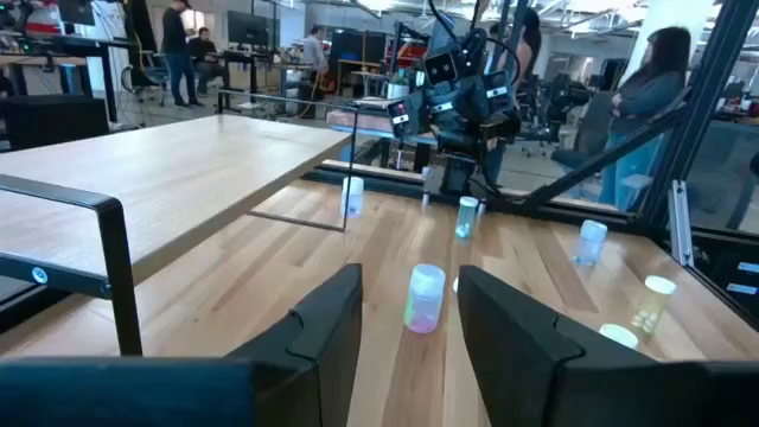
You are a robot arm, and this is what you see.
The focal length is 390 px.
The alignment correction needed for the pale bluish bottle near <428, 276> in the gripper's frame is 3.3 cm to the right and 12.1 cm down.
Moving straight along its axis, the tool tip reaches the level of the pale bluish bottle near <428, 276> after 22.3 cm.
